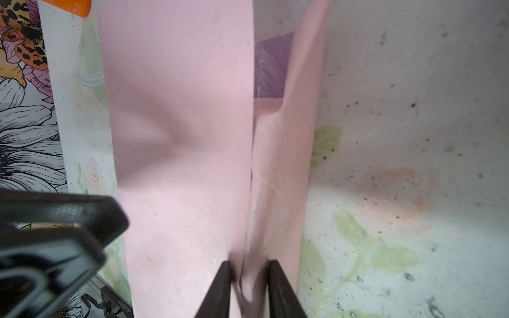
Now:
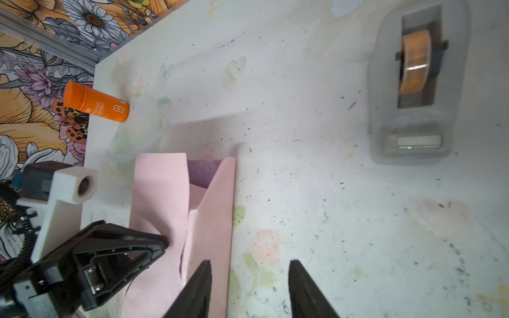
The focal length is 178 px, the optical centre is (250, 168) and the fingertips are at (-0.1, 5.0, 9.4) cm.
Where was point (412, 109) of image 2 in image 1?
out of view
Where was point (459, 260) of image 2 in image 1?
out of view
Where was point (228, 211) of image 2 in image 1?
[309, 136]
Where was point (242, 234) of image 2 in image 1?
[332, 180]
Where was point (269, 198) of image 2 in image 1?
[414, 100]
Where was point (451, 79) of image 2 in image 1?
out of view
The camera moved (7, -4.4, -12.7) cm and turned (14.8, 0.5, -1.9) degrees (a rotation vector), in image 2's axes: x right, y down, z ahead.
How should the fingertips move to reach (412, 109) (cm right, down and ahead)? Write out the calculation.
Same point in image 1: out of view, so can't triangulate
Depth: about 14.5 cm
Right of the camera: about 13.2 cm
Down from the camera: about -4.5 cm
Offset = (right, down, depth) - fingertips = (13.2, -4.5, 14.5) - (-0.1, 5.0, 9.4) = (13.3, -9.5, 5.1) cm
Between the fingers? no
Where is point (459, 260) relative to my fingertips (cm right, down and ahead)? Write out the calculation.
Same point in image 1: out of view, so can't triangulate
Depth: about 14.7 cm
Right of the camera: about 17.4 cm
Down from the camera: about 7.1 cm
Offset = (right, down, depth) - fingertips = (17.4, 7.1, 14.7) - (-0.1, 5.0, 9.4) = (17.5, 2.1, 5.3) cm
Between the fingers? no
